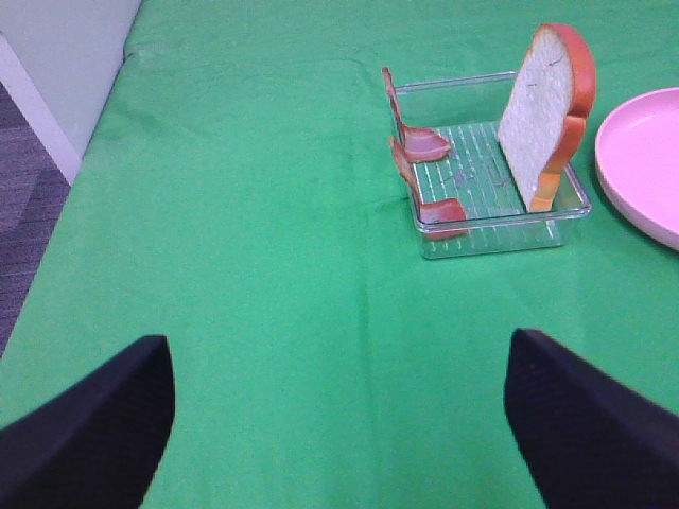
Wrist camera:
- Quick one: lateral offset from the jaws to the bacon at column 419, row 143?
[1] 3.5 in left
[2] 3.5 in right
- 2
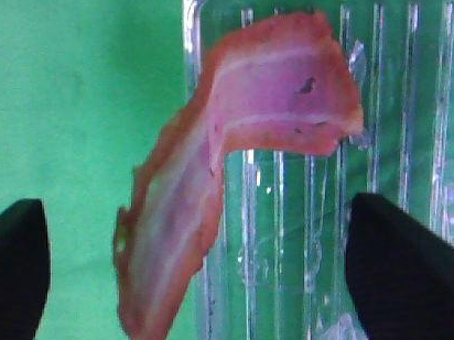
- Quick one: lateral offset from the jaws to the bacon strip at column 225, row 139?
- 0.4 in right
